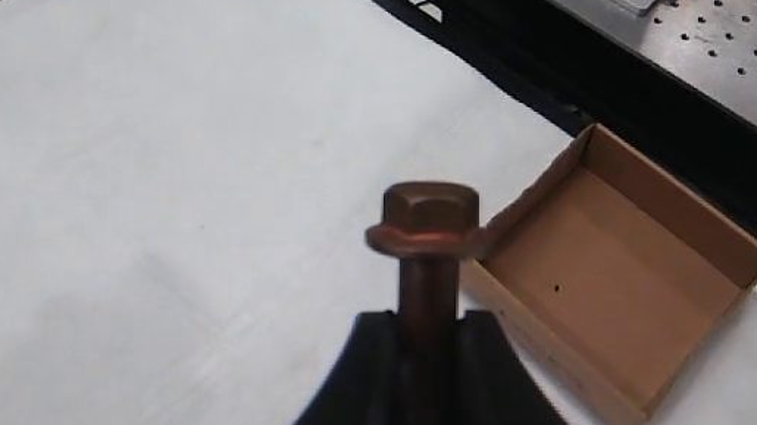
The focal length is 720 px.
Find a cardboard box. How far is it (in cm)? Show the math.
Position in the image: (610, 269)
Edge pixels: (518, 199), (698, 346)
Apparent size = sqrt((698 - 518)^2 + (346 - 199)^2) = 232 px
Real size ≈ 15.4 cm
Distance = focal length * real size / apparent size = 720 * 15.4 / 232 = 47.8 cm
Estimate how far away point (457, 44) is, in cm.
63.0
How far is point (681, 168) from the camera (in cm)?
57.9
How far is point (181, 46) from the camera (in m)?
0.621
